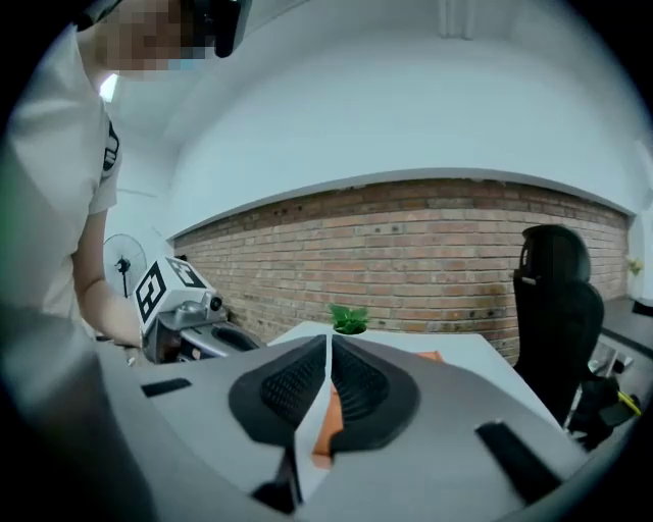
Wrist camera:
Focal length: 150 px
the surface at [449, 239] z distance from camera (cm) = 61.4
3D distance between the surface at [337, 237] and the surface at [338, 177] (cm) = 30.5
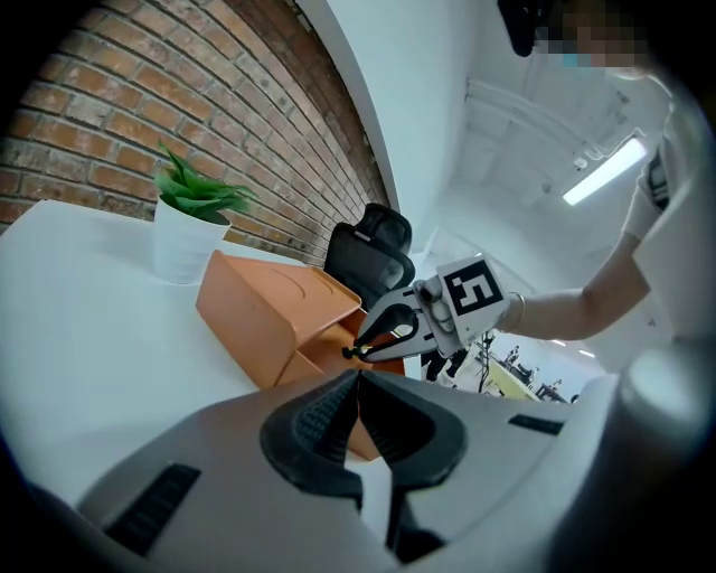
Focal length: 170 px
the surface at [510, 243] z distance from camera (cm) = 215.6
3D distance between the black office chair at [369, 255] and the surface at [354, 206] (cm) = 50.8
